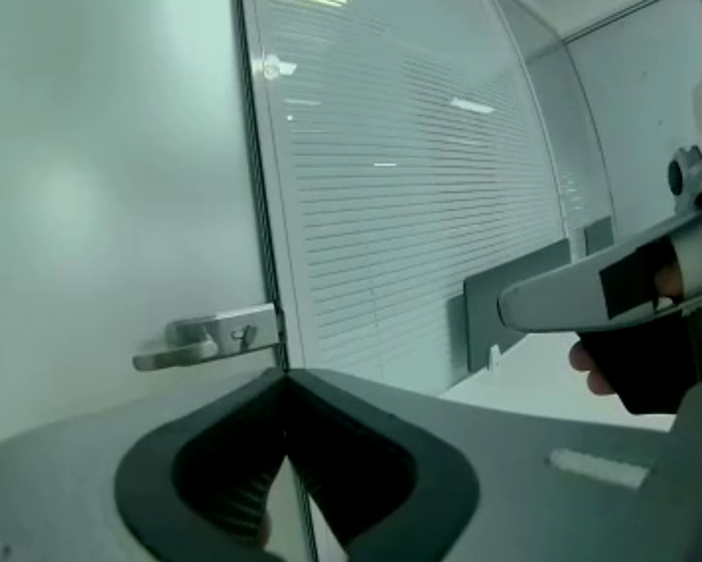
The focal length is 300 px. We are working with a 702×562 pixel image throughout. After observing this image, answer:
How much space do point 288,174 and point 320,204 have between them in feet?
0.28

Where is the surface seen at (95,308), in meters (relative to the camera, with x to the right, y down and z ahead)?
(-0.343, 0.053, 0.317)

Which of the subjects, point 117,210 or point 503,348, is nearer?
point 117,210

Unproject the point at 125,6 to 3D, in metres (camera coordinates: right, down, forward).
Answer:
(-0.361, -0.463, 0.274)

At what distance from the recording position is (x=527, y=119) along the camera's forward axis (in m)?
1.05

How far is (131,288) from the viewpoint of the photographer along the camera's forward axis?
1.134 feet

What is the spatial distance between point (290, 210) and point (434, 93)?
56.5 centimetres

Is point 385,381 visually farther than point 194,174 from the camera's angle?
Yes

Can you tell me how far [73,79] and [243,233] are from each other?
1.226 feet

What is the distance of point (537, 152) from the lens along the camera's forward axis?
1.07 m

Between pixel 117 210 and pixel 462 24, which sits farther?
pixel 462 24

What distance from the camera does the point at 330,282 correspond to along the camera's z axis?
540mm

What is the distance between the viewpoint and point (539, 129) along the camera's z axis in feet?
3.65

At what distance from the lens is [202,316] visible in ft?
1.35

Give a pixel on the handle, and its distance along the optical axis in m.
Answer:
[206, 342], 0.396 m

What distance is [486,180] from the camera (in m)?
0.84

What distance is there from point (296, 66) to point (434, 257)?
0.51 m

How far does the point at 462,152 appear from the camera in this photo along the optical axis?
2.534ft
